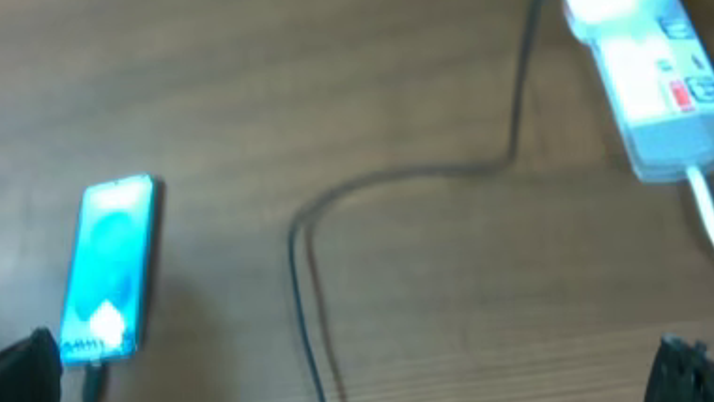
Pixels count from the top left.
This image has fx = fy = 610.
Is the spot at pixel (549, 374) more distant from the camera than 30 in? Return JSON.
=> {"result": false}
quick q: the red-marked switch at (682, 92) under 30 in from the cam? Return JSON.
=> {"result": true}
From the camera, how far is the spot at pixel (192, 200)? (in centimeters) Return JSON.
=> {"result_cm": 49.1}
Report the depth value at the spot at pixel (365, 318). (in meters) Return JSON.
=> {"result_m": 0.410}
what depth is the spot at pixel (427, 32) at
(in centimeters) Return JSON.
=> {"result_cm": 50.0}
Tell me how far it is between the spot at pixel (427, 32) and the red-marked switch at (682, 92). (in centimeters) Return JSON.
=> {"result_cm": 20.1}
